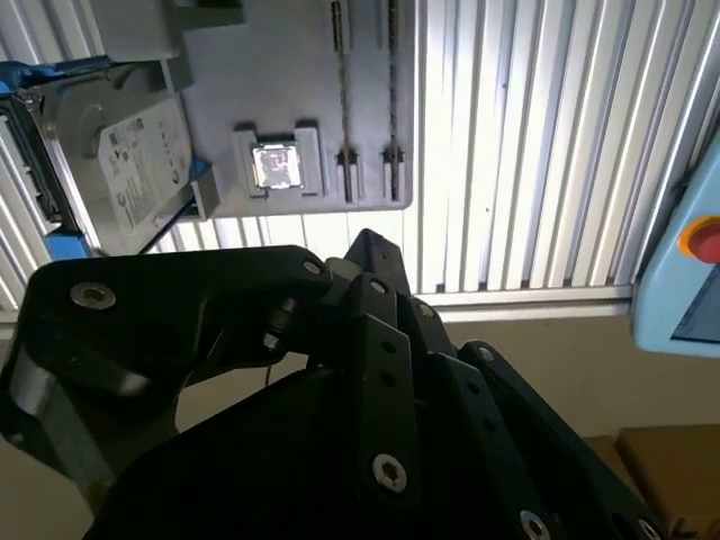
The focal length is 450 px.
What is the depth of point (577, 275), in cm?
41.1
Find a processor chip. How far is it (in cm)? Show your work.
Location: (276, 162)
Edge pixels: (274, 144), (279, 189)
Size in the image = sqrt((279 - 274)^2 + (189 - 144)^2) = 45 px
True size: about 3.4 cm
Depth = focal length * true size / size in the image = 450 * 3.4 / 45 = 34.0 cm
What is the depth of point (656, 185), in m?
0.366
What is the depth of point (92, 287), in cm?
7.3
